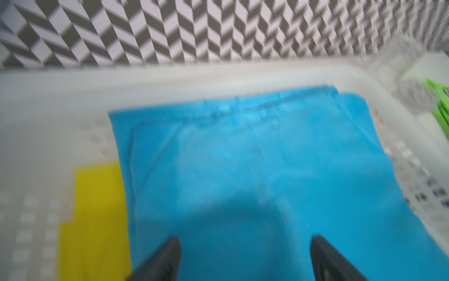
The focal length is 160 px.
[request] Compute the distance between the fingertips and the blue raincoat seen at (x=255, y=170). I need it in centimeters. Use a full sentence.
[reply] The gap from the gripper tips to the blue raincoat seen at (x=255, y=170) is around 5.8cm.
